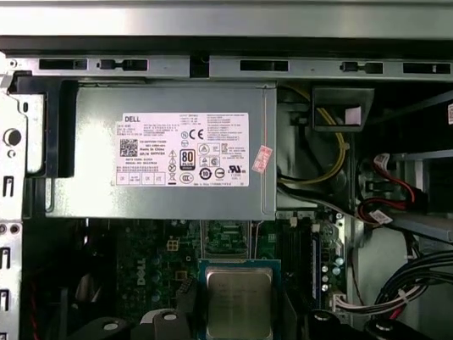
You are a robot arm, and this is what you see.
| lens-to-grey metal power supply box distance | 19 cm |
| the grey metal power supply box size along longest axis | 11 cm |
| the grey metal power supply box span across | 8 cm |
